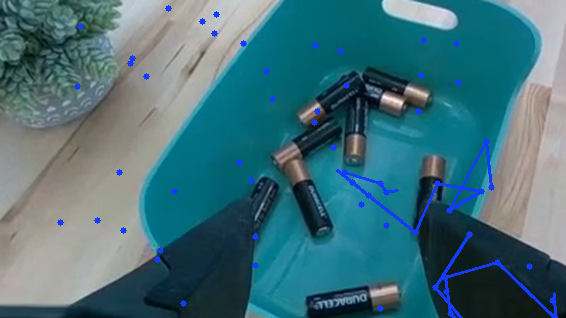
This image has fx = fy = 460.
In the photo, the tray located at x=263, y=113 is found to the left of the gripper.
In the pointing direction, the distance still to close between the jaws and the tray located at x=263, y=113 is 17.8 centimeters.
